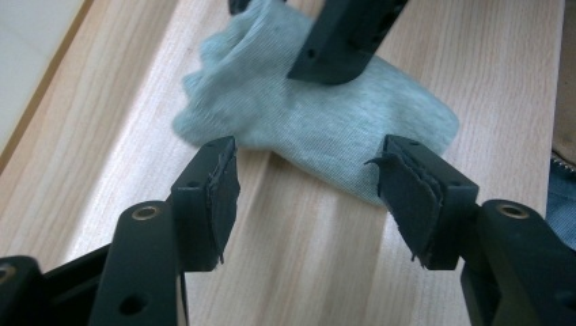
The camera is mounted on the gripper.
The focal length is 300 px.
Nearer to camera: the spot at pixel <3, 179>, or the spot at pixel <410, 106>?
In this photo, of the spot at pixel <3, 179> and the spot at pixel <410, 106>, the one closer to the camera is the spot at pixel <410, 106>.
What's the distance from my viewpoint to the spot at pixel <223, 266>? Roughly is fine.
The camera's distance to the spot at pixel <223, 266> comes out to 112 millimetres.
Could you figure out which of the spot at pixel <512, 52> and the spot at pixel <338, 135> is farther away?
Ranking the spot at pixel <512, 52> and the spot at pixel <338, 135> by depth, the farther comes out as the spot at pixel <512, 52>.
